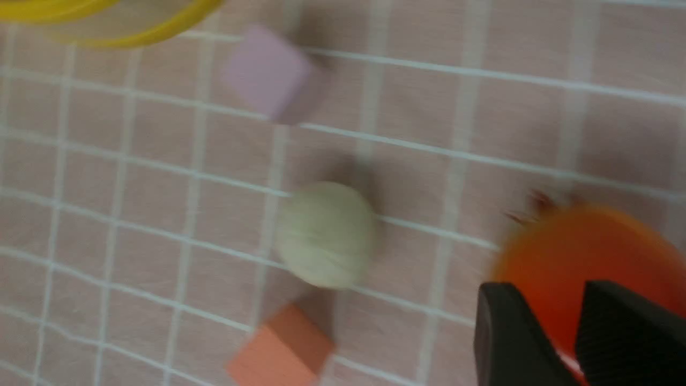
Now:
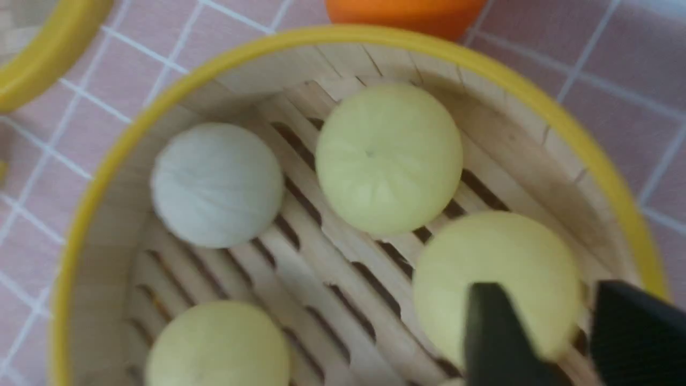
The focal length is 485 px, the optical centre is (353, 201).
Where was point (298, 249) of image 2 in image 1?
out of view
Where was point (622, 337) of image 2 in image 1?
on the gripper
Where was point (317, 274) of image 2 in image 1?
out of view
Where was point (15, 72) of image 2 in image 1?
out of view
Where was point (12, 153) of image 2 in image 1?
out of view
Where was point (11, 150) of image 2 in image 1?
out of view
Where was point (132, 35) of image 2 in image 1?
out of view
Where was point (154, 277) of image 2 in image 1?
out of view
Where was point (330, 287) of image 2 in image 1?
out of view
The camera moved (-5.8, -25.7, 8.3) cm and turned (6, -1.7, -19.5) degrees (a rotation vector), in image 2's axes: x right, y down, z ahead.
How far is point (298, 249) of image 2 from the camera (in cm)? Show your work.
Match in image 1: out of view, so can't triangulate
Estimated depth ≈ 22.3 cm
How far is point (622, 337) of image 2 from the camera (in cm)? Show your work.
Match in image 1: it moves with the camera, so can't triangulate
Estimated depth ≈ 11.3 cm
